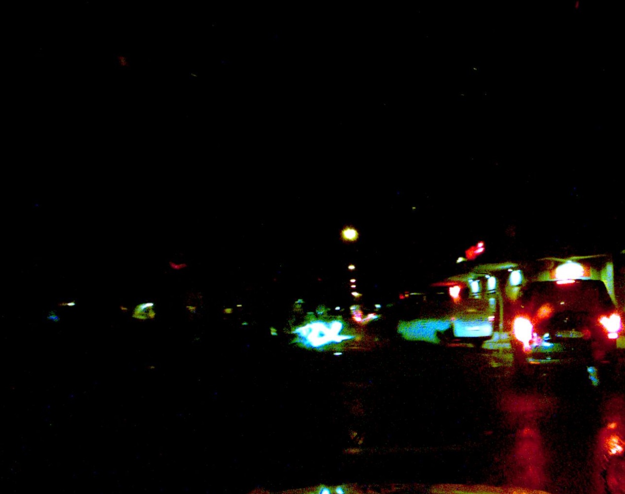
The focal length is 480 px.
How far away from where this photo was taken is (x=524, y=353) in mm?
8306

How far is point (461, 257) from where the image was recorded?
94.8ft

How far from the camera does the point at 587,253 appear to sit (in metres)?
19.4

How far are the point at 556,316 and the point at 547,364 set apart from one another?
0.90 m

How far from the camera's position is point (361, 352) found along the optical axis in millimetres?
14733

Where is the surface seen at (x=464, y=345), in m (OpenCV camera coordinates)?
(5.55, 3.48, 16.28)

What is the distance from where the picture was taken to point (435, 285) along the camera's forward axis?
1533 inches

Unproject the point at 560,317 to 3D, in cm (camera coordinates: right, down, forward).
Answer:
(464, 125, 818)

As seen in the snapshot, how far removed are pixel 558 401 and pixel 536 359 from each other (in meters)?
0.84

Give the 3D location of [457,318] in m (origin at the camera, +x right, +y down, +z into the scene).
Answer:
(5.19, 2.47, 16.12)

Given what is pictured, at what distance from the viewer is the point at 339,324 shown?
37.6 m

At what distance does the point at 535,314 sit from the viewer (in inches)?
330

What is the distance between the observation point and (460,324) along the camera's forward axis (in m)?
16.1

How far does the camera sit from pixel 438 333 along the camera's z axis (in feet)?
55.1

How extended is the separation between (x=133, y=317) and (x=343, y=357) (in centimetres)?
2119
